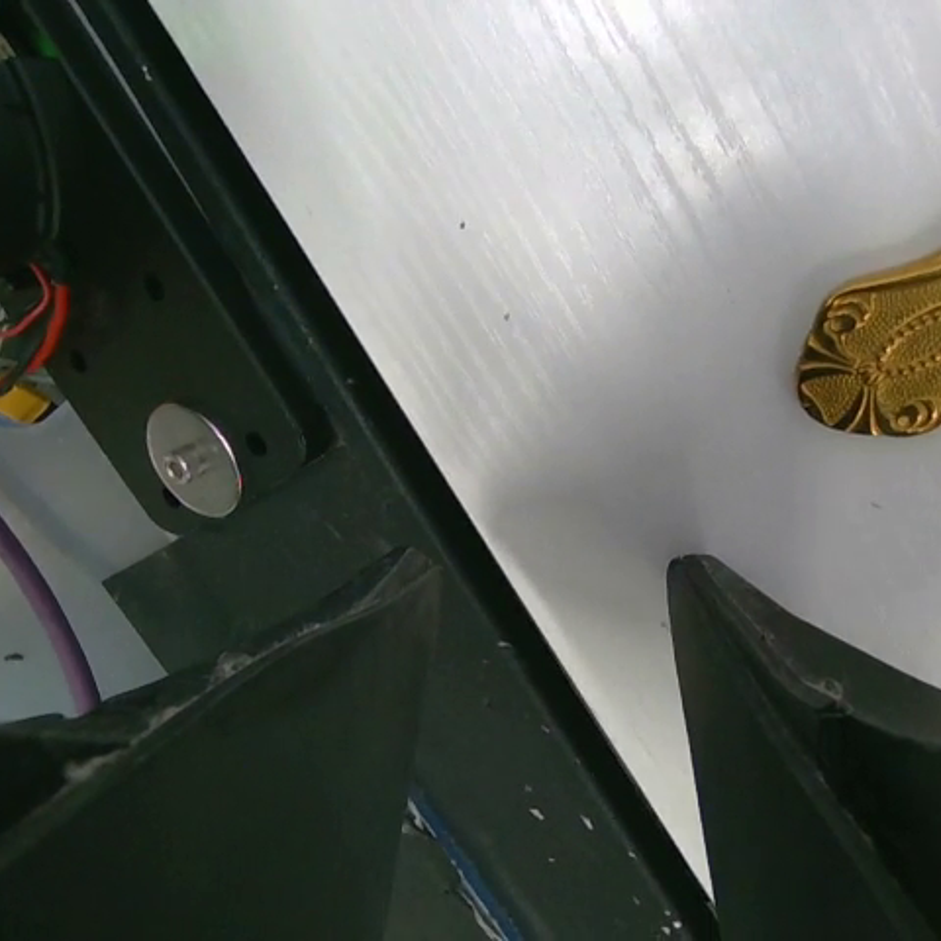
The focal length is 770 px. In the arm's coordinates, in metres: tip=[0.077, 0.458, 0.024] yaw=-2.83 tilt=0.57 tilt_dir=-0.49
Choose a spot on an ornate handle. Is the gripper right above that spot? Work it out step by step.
Ornate handle: at (906, 344)
Where the gripper would land: (577, 532)
Offset right in the image: about 0.054 m
Offset up in the image: about 0.049 m
Image right, in the arm's axes = (cos(yaw), sin(yaw)) = (cos(-2.83), sin(-2.83)) = (-0.952, -0.307)
Image up, in the arm's axes = (-sin(yaw), cos(yaw)) = (0.307, -0.952)
Move = offset right * image right + offset up * image up = 0.054 * (-0.952, -0.307) + 0.049 * (0.307, -0.952) = (-0.036, -0.063) m
New position = tip + move = (0.077, 0.458) + (-0.036, -0.063) = (0.041, 0.395) m
Distance to move = sqrt((-0.036)^2 + (-0.063)^2) = 0.073 m
Lined up (within 0.02 m)? 0.073 >= 0.02, so no
